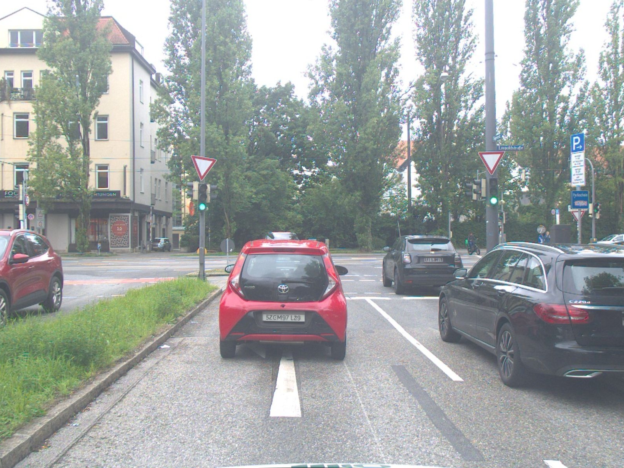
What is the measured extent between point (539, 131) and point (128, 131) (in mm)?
36924

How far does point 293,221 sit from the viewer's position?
2320 inches

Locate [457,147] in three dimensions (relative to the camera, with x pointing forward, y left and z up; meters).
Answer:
(56.80, -13.09, 7.46)

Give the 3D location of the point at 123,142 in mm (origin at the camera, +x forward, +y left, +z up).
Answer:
(57955, 17367, 8071)

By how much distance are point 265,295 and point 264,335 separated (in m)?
0.45

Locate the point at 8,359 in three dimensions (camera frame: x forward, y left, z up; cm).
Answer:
(620, 299, -118)

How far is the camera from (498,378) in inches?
275

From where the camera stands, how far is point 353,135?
5179 cm

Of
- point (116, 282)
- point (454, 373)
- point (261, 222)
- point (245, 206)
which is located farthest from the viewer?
point (261, 222)

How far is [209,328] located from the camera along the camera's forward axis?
10.3 metres

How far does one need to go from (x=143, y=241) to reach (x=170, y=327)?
5051cm

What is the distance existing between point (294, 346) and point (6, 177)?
56431 mm

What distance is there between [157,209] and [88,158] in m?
20.7

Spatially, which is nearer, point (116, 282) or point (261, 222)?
point (116, 282)

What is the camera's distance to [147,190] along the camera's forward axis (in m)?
63.8

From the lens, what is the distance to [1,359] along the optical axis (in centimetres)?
600

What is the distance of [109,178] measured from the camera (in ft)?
191

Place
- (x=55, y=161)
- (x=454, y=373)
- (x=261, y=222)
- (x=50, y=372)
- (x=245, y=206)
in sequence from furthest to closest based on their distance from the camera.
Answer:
(x=261, y=222), (x=245, y=206), (x=55, y=161), (x=454, y=373), (x=50, y=372)

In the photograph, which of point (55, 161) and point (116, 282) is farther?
point (55, 161)

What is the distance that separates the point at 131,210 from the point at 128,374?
53.4 metres

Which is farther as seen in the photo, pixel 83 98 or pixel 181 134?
pixel 181 134

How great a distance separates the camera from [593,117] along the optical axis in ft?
180

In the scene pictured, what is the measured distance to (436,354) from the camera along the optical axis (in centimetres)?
835
